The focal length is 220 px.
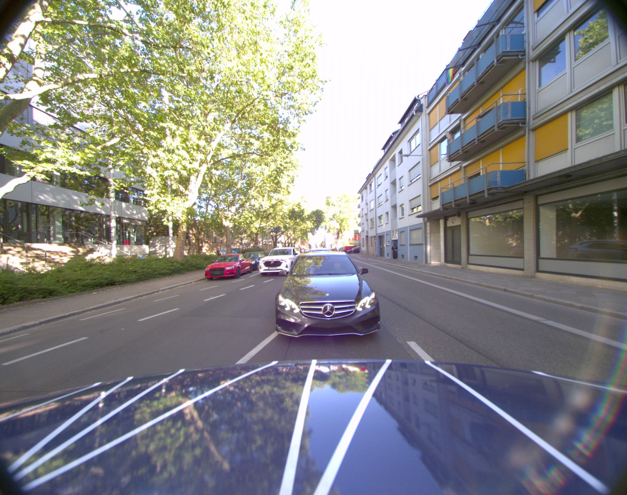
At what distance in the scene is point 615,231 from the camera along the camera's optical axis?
41.5 feet

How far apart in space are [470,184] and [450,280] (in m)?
4.61

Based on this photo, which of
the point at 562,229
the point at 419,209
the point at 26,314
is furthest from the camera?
the point at 419,209

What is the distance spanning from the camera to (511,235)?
41.8ft

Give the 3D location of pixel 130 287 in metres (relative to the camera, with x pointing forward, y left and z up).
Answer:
(10.13, 8.46, -1.73)

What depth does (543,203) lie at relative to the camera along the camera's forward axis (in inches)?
335

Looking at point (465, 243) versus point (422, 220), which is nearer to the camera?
point (465, 243)

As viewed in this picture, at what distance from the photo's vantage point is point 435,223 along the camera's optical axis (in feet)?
55.2

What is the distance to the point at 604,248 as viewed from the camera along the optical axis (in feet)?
41.7

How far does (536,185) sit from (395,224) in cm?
1704

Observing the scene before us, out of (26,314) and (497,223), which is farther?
(497,223)

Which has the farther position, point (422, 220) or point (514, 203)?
point (422, 220)

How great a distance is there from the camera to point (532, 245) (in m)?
8.88

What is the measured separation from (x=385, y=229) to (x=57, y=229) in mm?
32691

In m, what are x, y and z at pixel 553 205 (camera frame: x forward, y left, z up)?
(8.18, -8.88, 1.64)

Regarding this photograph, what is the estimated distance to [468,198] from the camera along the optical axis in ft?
34.2

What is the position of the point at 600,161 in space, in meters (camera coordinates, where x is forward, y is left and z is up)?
(6.82, -8.83, 2.75)

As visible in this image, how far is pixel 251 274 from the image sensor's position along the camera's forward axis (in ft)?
49.8

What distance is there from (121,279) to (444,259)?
1851cm

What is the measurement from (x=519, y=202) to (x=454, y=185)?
293 cm

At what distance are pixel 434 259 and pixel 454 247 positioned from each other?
2975mm

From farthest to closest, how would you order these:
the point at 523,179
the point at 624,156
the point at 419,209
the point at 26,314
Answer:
the point at 419,209 > the point at 523,179 > the point at 26,314 > the point at 624,156

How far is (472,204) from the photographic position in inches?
411
